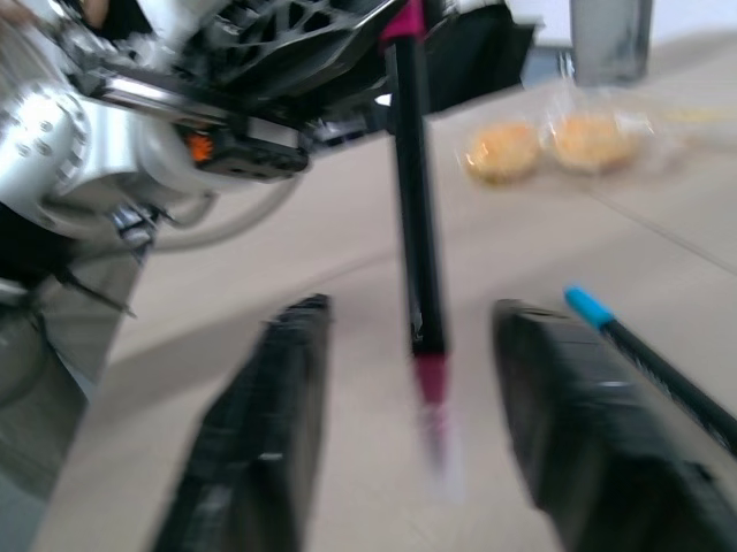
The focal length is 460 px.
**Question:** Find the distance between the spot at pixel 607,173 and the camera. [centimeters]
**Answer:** That's 36.9 cm.

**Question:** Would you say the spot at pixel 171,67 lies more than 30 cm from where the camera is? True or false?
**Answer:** false

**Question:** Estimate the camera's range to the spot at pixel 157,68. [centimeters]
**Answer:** 13.5 cm.

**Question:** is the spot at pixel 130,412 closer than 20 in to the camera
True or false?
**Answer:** true

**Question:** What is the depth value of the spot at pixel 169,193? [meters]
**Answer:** 0.197 m or so.

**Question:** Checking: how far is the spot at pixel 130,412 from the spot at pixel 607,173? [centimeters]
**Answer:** Approximately 39.7 cm.

